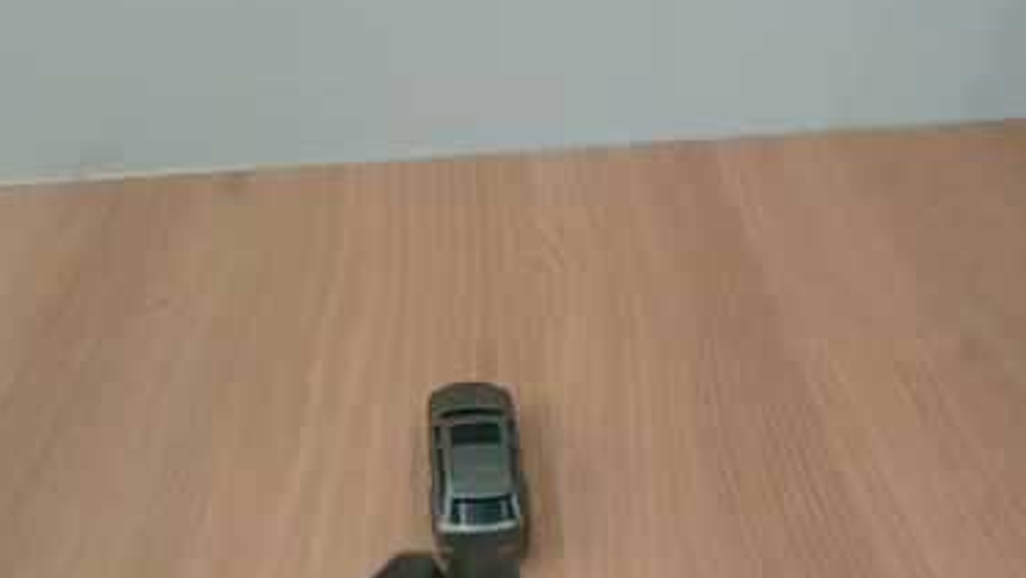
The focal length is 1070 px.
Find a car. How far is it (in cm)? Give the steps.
Pixel: (474, 474)
Edge pixels: (433, 472), (521, 469)
Size in the image = sqrt((521 - 433)**2 + (472 - 469)**2) = 88 px
Real size ~ 2.3 cm
Distance from the camera = focal length * real size / size in the image = 1070 * 2.3 / 88 = 28.0 cm
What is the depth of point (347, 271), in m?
0.402
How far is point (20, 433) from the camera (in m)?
0.333
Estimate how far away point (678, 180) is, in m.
0.451
